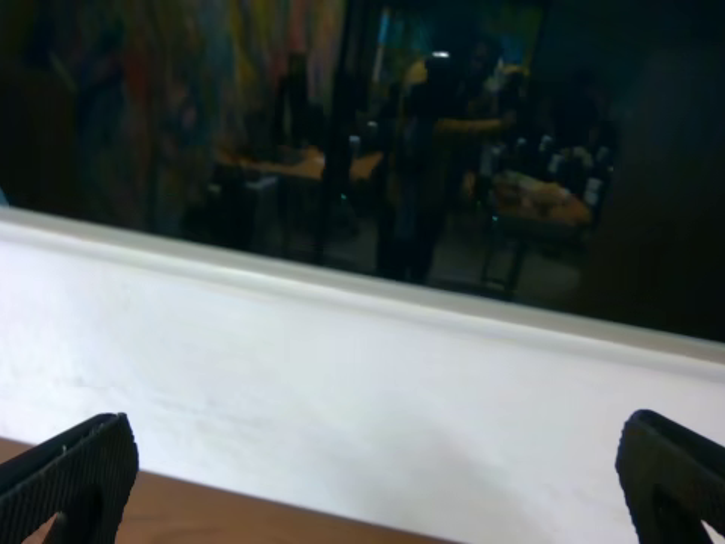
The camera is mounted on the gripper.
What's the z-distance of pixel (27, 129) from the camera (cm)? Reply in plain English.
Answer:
It's roughly 67.6 cm from the lens.
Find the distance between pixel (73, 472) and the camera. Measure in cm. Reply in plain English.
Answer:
Depth: 7.4 cm.
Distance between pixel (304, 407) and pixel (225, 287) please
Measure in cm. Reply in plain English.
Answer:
It's about 20.0 cm.
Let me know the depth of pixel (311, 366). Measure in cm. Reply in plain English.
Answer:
It's roughly 65.7 cm from the lens.
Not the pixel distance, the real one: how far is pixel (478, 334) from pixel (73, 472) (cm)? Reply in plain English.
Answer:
approx 56.5 cm
